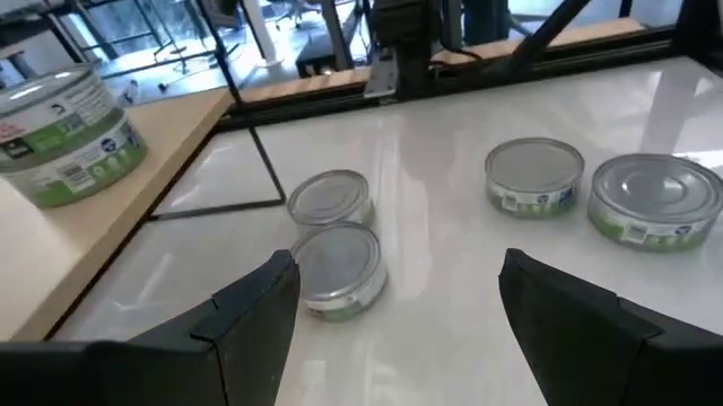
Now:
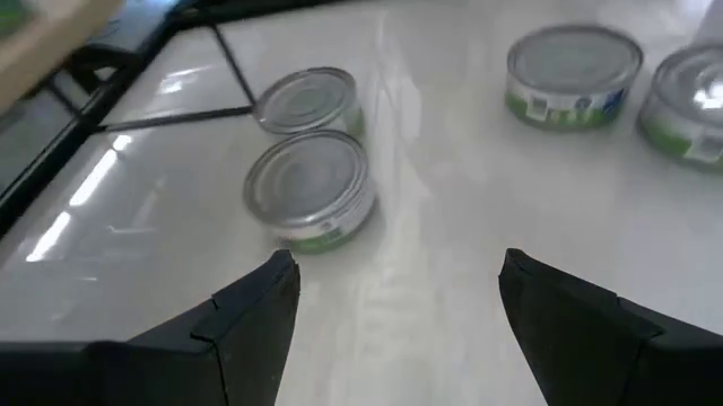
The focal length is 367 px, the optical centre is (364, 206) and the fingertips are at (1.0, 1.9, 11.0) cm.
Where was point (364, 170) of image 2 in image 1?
[377, 255]
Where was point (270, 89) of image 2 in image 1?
[300, 187]
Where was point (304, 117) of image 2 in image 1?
[328, 211]
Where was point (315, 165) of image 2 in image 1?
[338, 251]
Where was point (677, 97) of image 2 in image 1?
[609, 194]
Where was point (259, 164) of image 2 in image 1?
[293, 250]
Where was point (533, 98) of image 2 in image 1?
[506, 194]
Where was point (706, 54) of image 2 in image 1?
[630, 163]
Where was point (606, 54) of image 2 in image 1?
[556, 161]
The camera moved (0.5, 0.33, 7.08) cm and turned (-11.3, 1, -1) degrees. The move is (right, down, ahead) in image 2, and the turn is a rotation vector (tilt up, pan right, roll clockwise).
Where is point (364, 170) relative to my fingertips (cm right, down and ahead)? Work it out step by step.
In image 1: (377, 255)
Lens distortion: small
Without the rotation = (377, 255) rotated by (11.3, -1, 1) degrees = (370, 182)
Parallax in y = 182 - 170 = 12 px
Pixels from centre = 182 - 206 = -24 px
Depth = (focal length * move down - pixels from centre * move ahead) / parallax = (367 * 0.33 - (-24) * 7.08) / 12 = (121.11 - (-169.92)) / 12 = 291.03 / 12 = 24.3 cm
Right of the camera = (x - centre x) * depth / focal length = (364 - 364) * 24.3 / 367 = 0.0 cm
Down from the camera = (y - centre y) * depth / focal length = (170 - 206) * 24.3 / 367 = -2.4 cm
Offset = (right, down, depth) - fingertips = (0.0, -2.4, 24.3) - (1.0, 1.9, 11.0) = (-1.0, -4.3, 13.3) cm
Between the fingers? no
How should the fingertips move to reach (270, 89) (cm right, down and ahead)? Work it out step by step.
In image 1: (300, 187)
Lens distortion: small
Without the rotation = (300, 187) rotated by (11.3, -1, 1) degrees = (292, 111)
Parallax in x = 292 - 270 = 22 px
Pixels from centre = 292 - 364 = -72 px
Depth = (focal length * move right - pixels from centre * move ahead) / parallax = (367 * 0.5 - (-72) * 7.08) / 22 = (183.5 - (-509.76)) / 22 = 693.26 / 22 = 31.5 cm
Right of the camera = (x - centre x) * depth / focal length = (270 - 364) * 31.5 / 367 = -8.1 cm
Down from the camera = (y - centre y) * depth / focal length = (89 - 206) * 31.5 / 367 = -10.0 cm
Offset = (right, down, depth) - fingertips = (-8.1, -10.0, 31.5) - (1.0, 1.9, 11.0) = (-9.1, -11.9, 20.5) cm
Between the fingers? no
